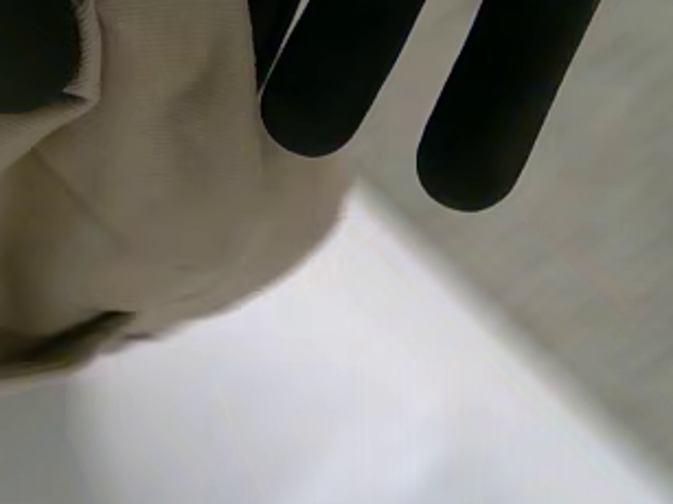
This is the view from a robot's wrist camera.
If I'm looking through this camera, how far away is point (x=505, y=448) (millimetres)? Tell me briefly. Measured from the camera, point (x=505, y=448) is 546 millimetres away.
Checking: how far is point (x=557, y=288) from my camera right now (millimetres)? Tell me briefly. Looking through the camera, point (x=557, y=288) is about 647 millimetres away.
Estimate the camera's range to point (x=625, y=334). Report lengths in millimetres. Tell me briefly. The z-distance from the camera to point (x=625, y=334) is 636 millimetres.
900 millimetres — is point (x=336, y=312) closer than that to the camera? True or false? true
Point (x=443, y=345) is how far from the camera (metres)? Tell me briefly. The range from the camera to point (x=443, y=345) is 0.589 metres.
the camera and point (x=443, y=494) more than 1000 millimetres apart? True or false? false
